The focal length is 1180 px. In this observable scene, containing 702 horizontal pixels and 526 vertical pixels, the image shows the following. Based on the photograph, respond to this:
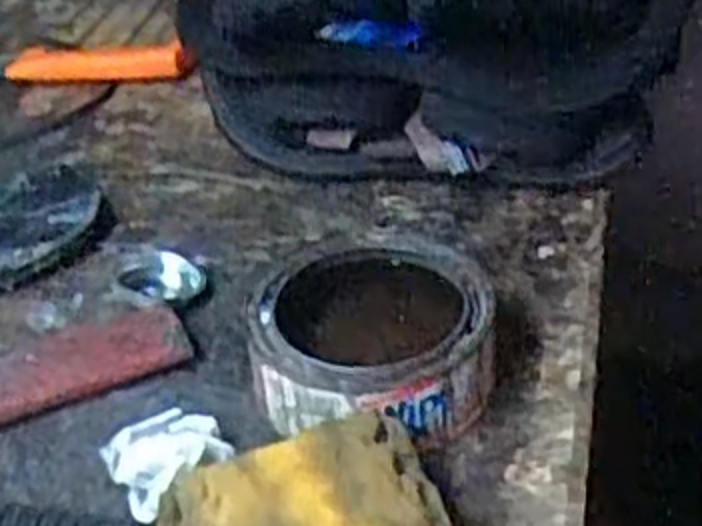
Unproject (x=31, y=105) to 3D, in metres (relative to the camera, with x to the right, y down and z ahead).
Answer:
(-0.205, -0.102, 0.773)

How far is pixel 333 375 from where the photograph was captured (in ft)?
1.546

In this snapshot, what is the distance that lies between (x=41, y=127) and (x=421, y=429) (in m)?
0.384

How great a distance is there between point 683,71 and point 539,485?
260mm

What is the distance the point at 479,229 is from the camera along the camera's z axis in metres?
0.617

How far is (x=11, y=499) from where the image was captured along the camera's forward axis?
1.616 feet

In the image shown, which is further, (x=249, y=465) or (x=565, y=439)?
(x=565, y=439)

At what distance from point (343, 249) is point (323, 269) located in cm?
1.3

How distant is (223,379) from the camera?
0.532 m

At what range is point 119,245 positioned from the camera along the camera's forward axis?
0.629m

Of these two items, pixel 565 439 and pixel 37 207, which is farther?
pixel 37 207

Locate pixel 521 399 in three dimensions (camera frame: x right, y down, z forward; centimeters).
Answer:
(7.5, 5.9, 51.1)

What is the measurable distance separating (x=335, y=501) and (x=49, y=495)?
142 millimetres

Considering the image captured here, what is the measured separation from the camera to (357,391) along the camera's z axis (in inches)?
18.31

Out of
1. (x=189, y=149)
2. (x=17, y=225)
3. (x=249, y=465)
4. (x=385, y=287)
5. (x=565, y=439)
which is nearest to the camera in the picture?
(x=249, y=465)

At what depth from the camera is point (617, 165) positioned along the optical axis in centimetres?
62.9

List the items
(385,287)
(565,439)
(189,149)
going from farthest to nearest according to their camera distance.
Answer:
1. (189,149)
2. (385,287)
3. (565,439)

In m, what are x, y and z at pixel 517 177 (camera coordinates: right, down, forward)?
(0.090, -0.046, 0.628)

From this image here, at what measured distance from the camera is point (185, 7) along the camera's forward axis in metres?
0.669

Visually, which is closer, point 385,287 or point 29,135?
point 385,287

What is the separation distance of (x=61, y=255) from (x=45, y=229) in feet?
0.052

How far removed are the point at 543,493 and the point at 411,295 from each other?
0.113 metres

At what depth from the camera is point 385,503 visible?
16.13 inches
